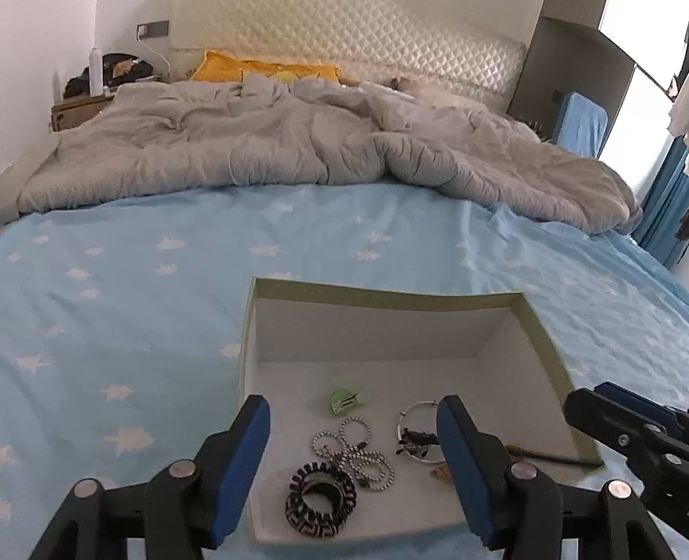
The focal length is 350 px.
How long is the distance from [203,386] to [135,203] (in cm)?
35.7

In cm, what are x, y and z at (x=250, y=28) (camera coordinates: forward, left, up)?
(119.0, 41.1, 110.4)

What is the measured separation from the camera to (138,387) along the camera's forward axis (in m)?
0.268

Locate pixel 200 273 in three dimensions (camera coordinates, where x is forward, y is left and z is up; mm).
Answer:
(391, 172, 10)

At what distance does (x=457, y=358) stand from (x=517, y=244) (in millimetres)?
340

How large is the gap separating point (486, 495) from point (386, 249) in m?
0.437

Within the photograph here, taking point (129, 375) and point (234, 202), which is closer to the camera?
point (129, 375)

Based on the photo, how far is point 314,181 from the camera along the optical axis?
58.8 centimetres

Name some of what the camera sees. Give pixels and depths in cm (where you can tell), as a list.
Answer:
- white cabinet (634, 13)
- box (391, 302): 26.7 cm

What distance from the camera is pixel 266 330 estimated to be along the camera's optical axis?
28.0 cm

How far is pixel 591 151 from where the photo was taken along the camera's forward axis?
1361mm

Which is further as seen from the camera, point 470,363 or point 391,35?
point 391,35

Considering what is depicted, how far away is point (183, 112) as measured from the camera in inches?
25.83

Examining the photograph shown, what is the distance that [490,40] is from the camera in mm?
1345

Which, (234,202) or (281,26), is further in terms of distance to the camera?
(281,26)

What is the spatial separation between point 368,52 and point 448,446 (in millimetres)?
1655

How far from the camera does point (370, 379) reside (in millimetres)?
321

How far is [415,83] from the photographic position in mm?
1398
